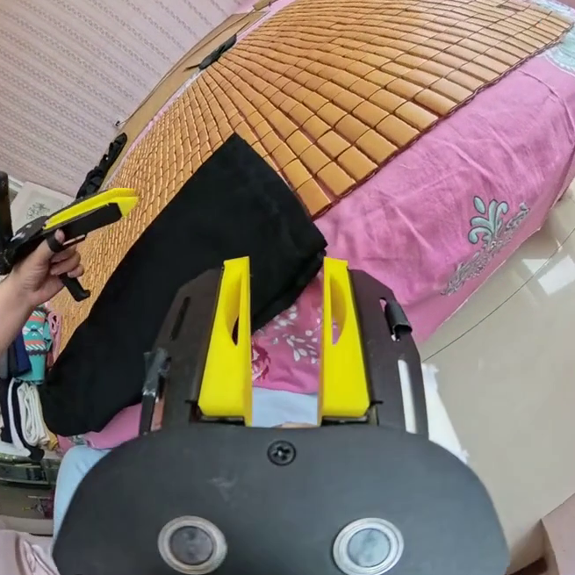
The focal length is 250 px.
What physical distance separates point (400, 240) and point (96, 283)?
0.75 meters

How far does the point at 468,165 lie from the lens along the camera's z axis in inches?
6.20

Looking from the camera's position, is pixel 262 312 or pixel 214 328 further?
pixel 262 312

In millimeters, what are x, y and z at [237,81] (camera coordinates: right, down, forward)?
(-120, -485, 446)

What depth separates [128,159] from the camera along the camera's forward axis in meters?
0.83

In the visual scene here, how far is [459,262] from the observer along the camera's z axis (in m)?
0.19

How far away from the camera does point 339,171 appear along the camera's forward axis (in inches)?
8.72

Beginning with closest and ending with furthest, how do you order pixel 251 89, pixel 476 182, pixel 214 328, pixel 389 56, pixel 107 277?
pixel 214 328
pixel 476 182
pixel 389 56
pixel 251 89
pixel 107 277

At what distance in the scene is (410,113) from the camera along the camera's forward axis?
7.33 inches

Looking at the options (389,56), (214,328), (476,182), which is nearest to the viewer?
(214,328)

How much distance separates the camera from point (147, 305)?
1.094 feet

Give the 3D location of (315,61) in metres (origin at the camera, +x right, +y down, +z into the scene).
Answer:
(0.049, -0.375, 0.299)

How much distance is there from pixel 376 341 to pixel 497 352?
0.71 metres

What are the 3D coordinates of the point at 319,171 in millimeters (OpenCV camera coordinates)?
(33, -119, 235)

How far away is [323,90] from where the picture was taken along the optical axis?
0.26 m

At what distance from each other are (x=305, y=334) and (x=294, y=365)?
43mm

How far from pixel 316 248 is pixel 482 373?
2.164 feet

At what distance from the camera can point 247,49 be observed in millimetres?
507

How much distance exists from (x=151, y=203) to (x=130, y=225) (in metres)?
0.10

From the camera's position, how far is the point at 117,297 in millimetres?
397

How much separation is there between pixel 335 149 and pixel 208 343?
236mm

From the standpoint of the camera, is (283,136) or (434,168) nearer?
(434,168)

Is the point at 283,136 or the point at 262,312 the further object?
the point at 283,136
